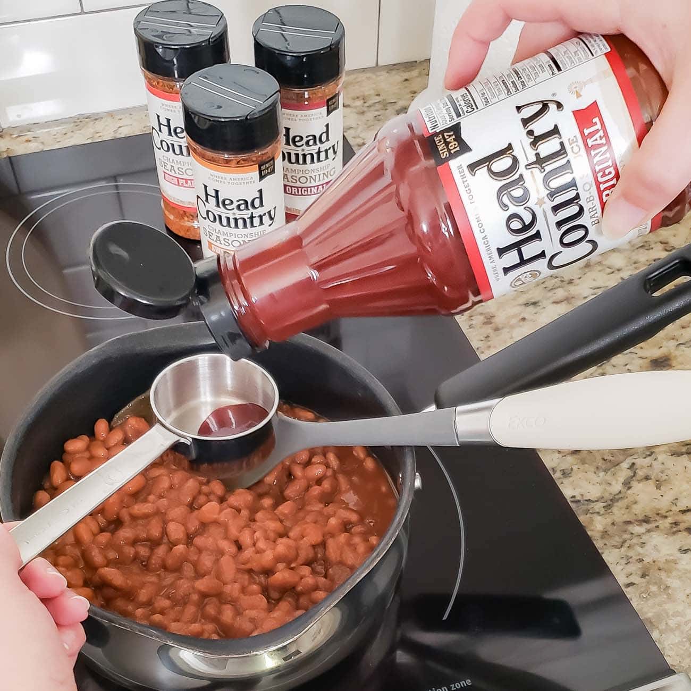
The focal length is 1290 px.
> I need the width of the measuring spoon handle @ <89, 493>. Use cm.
1.4 cm
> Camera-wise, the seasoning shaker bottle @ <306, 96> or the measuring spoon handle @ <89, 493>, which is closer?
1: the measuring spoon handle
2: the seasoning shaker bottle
1: the measuring spoon handle
